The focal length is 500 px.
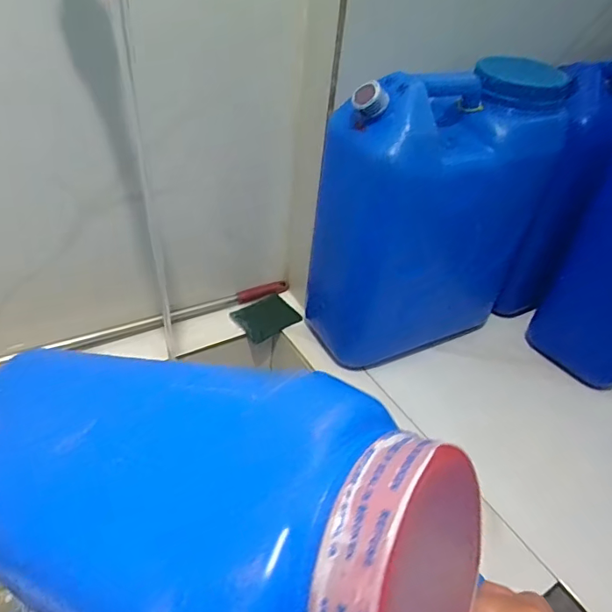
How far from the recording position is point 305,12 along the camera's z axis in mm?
652

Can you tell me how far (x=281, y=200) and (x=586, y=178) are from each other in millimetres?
453

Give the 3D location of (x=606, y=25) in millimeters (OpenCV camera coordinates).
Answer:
(493, -460, 822)

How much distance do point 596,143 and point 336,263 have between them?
383mm

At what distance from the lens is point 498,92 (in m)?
0.644

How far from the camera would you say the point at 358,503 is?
0.645 feet

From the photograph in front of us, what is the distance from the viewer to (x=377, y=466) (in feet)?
0.687

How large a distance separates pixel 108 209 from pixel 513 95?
1.808 ft

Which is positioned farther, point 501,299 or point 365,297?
point 501,299

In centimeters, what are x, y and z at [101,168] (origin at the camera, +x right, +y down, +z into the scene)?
(-26.6, -17.8, 65.4)

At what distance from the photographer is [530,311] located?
2.779ft

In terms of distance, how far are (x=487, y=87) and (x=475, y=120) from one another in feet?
0.135

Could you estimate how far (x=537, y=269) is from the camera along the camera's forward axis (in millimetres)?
806

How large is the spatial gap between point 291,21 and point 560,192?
1.451 ft

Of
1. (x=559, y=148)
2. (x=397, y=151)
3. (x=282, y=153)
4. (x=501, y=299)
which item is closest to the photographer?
(x=397, y=151)

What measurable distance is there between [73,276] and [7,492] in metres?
0.437

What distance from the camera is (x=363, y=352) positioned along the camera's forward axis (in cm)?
75.0

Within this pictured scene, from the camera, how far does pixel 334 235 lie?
0.704 m

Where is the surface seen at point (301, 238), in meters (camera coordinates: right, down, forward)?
(-0.008, -0.119, 0.888)

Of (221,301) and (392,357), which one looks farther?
(221,301)

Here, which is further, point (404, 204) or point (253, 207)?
point (253, 207)

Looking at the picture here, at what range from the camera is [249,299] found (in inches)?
34.65

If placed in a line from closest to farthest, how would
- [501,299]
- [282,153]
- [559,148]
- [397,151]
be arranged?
[397,151]
[559,148]
[282,153]
[501,299]
